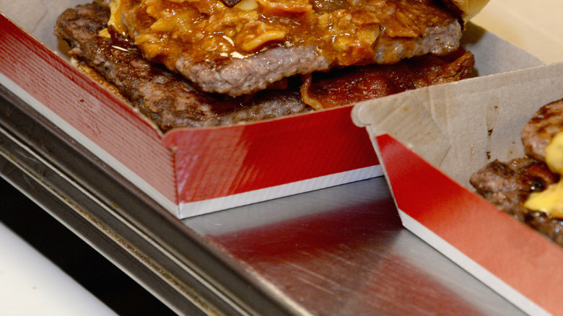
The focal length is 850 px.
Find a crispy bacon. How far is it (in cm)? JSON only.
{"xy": [383, 79], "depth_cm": 31.3}
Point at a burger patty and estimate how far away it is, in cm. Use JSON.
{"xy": [301, 62], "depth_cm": 28.6}
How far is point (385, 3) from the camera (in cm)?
30.0
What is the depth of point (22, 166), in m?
0.30
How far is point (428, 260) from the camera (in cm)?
27.1
